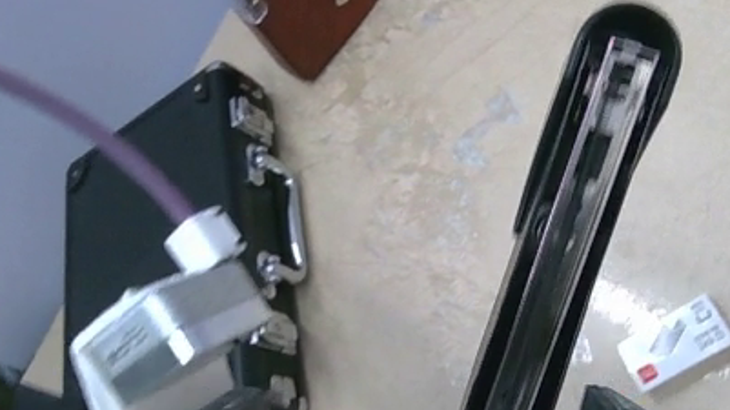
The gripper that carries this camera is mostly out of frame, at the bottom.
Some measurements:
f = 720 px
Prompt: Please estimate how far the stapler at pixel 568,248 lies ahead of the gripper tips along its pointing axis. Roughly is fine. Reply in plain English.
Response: 49 millimeters.

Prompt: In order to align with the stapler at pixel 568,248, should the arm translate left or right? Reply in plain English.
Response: I'm going with right.

